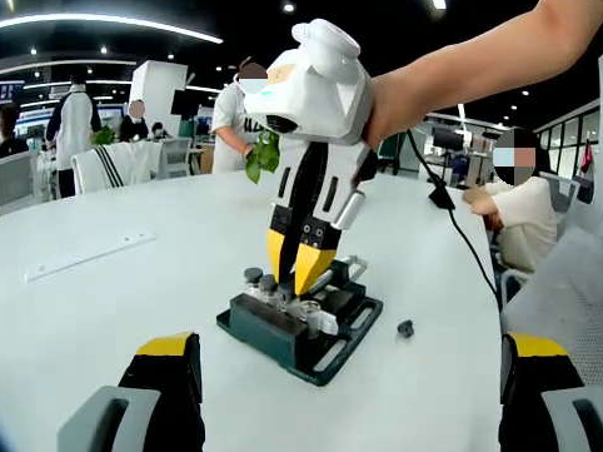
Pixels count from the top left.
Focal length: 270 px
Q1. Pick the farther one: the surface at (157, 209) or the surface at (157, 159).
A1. I think the surface at (157, 159).

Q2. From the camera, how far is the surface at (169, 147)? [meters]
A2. 2.958 m or so.

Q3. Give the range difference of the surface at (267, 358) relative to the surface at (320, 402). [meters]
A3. 0.047 m more distance.

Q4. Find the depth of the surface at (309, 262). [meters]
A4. Close to 0.205 m.

